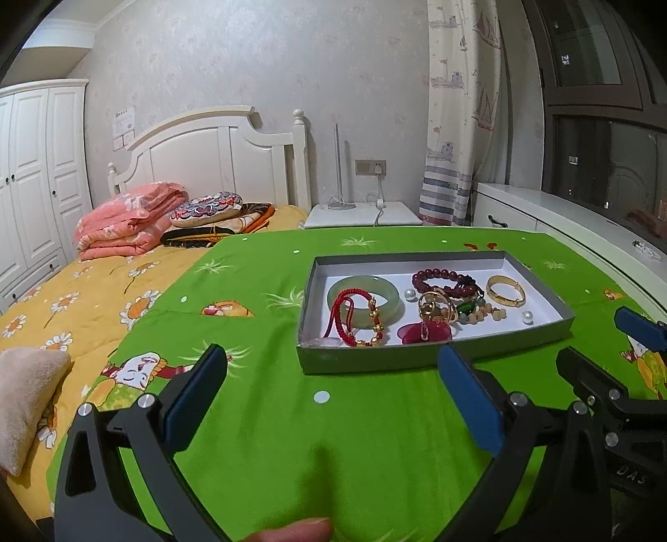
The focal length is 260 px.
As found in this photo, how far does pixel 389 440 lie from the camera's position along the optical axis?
14.7 centimetres

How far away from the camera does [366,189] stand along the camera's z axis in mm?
1407

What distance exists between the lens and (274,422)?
0.540 feet

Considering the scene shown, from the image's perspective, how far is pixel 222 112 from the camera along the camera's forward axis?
116.2cm

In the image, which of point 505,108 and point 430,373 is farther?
point 505,108

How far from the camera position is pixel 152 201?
3.564ft

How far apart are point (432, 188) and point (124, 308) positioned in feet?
4.288

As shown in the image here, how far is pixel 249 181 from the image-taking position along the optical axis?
1.370m

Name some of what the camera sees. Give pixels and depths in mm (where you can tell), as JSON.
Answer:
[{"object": "green cloth", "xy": [334, 438], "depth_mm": 153}, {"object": "dark red bead bracelet", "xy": [442, 279]}, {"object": "shallow grey tray", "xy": [417, 359], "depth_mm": 195}, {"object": "yellow quilt", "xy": [84, 300]}, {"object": "jade bangle", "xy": [392, 300]}, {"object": "gold bangle", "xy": [507, 290]}]

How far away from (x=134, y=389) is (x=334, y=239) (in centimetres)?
40.7

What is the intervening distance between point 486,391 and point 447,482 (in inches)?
4.04

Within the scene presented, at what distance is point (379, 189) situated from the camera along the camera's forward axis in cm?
140.5

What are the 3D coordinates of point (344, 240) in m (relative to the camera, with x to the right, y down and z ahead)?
(0.021, -0.064, 0.477)

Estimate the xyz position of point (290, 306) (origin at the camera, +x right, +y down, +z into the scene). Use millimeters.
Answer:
(-49, 37, 296)

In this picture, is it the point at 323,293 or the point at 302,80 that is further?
the point at 302,80

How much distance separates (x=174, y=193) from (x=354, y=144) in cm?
109.9

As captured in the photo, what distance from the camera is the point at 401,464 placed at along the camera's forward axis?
0.130 m

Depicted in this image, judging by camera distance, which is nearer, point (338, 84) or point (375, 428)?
point (375, 428)
